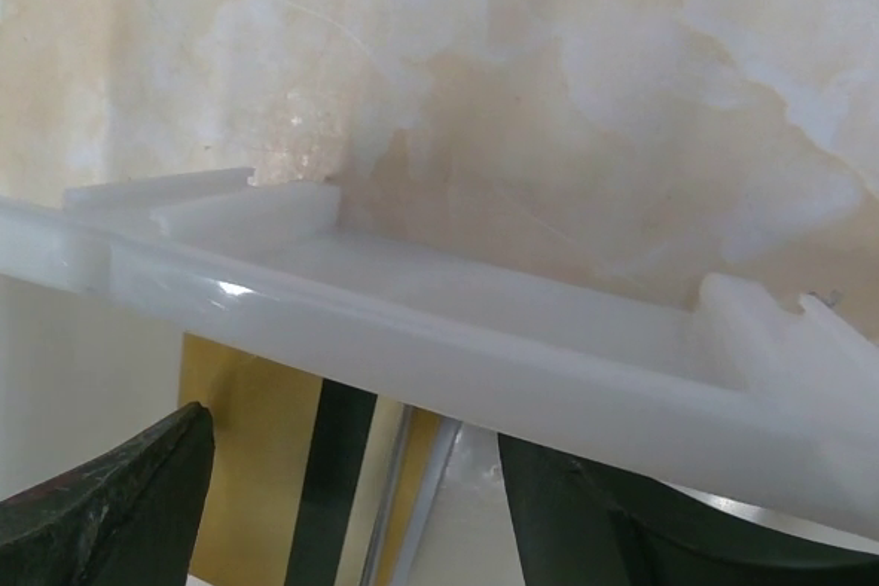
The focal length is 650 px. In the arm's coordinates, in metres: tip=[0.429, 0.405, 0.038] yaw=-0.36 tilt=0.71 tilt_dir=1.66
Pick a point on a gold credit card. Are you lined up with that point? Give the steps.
Gold credit card: at (307, 430)
Where the gripper would land if lowered vertically: (357, 412)
Offset right in the picture ≈ -0.008 m
Offset up in the picture ≈ -0.002 m
Picture right, in the arm's axes = (cos(yaw), sin(yaw)) = (cos(-0.36), sin(-0.36)) = (0.936, -0.352)
Picture up, in the arm's axes = (-sin(yaw), cos(yaw)) = (0.352, 0.936)
Move = offset right × picture right + offset up × picture up = -0.008 × (0.936, -0.352) + (-0.002) × (0.352, 0.936) = (-0.008, 0.001) m
Target = tip + move = (0.429, 0.405) + (-0.008, 0.001) = (0.421, 0.406) m
Distance to move = √((-0.008)² + 0.001²) = 0.008 m
Lined up (within 0.02 m)? 0.008 < 0.02, so yes
